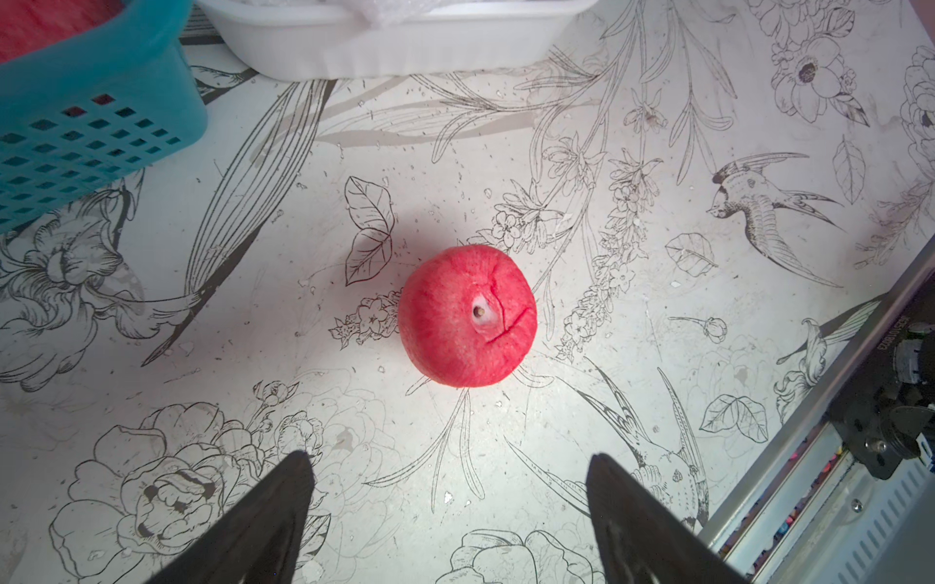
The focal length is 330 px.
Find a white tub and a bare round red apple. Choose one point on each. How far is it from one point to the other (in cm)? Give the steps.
White tub: at (309, 41), depth ≈ 16.6 cm
Bare round red apple: at (469, 323), depth ≈ 15.2 cm
Offset in the image plane ≈ 15.5 cm
Depth offset = 16.6 - 15.2 = 1.4 cm
Total distance = √(offset in the image plane² + depth offset²) = √(15.5² + 1.4²) = 15.6 cm
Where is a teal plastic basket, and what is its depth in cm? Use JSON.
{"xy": [73, 151], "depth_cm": 14.1}
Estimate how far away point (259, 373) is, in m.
0.20
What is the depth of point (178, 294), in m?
0.19
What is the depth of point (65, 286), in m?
0.18
